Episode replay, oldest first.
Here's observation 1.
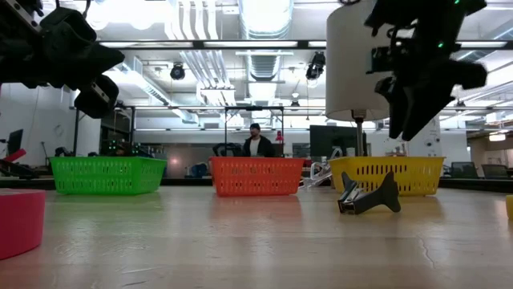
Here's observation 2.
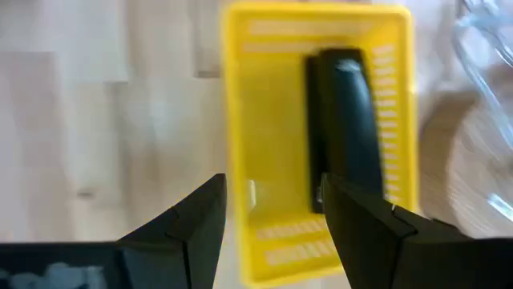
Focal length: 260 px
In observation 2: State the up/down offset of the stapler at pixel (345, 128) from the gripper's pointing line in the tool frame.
8 mm up
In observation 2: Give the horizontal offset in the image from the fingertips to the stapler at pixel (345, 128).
46 mm right
